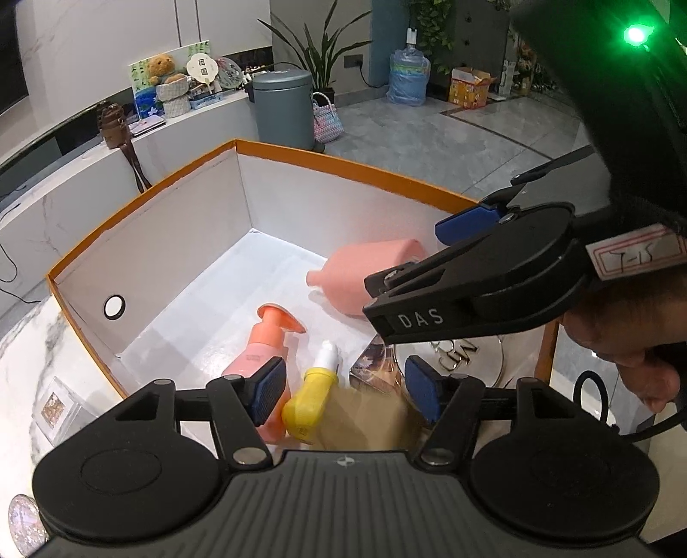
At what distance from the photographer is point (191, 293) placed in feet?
0.929

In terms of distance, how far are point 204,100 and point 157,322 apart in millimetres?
1255

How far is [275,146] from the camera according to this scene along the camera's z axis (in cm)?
25.2

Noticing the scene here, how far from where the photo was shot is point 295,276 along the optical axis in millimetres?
298

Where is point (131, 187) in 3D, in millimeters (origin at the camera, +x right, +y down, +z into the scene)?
(-831, -387, 998)

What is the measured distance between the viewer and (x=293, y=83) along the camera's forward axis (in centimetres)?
101.8

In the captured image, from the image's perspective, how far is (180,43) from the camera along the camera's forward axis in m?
0.952

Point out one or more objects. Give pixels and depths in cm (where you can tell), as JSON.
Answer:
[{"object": "salmon pump bottle", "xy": [262, 348], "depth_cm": 20.9}, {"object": "dark card", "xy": [374, 365], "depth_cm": 21.6}, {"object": "orange-rimmed white box", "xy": [142, 197], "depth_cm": 21.0}, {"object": "yellow bottle", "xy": [314, 399], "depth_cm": 19.1}, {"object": "gold box", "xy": [365, 416]}, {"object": "round glass lid", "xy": [455, 356]}]

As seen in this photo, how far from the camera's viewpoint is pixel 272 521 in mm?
44

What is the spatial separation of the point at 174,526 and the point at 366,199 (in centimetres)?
23.7

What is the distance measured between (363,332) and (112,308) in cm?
21.5

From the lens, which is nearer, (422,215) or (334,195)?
(422,215)

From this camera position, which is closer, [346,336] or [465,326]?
[465,326]

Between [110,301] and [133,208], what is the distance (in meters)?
0.081

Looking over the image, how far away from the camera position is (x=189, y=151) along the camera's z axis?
1.107 meters

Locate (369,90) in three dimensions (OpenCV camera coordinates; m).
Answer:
(0.167, -1.364, 1.919)

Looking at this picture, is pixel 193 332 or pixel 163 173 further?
pixel 163 173

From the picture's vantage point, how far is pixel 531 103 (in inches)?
97.04
